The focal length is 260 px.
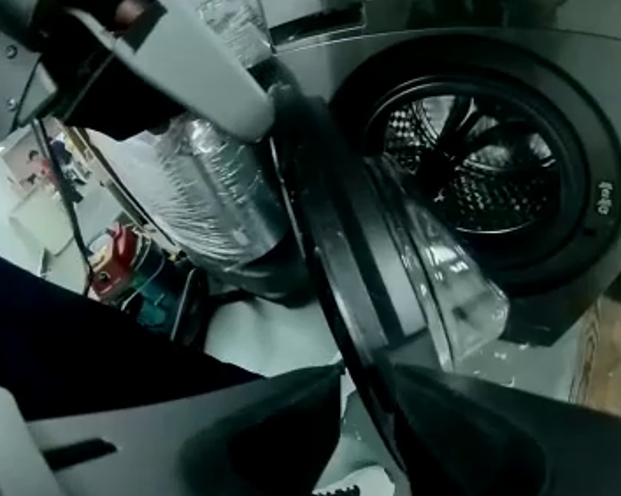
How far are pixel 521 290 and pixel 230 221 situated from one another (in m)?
0.712

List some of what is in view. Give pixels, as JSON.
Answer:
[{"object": "washing machine", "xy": [509, 146]}]

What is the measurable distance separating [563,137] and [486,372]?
60.3cm

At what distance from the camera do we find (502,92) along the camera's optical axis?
212 mm

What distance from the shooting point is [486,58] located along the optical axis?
195 mm

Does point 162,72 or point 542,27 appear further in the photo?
point 542,27

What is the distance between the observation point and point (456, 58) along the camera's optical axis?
0.708ft

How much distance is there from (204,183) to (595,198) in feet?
2.521

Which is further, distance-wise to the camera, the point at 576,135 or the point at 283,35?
the point at 283,35

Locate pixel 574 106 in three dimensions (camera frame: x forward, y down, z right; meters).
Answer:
(0.163, -0.148, 0.260)

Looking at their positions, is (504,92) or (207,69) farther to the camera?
(504,92)

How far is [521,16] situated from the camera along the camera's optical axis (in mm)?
141

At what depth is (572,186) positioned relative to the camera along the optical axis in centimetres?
22.3

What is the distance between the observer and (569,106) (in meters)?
0.168

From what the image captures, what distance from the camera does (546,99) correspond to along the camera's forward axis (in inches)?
7.16

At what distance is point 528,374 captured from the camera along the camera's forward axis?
499mm

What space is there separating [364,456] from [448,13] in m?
0.829

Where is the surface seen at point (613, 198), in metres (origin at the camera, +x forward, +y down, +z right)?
(0.187, -0.059, 0.359)
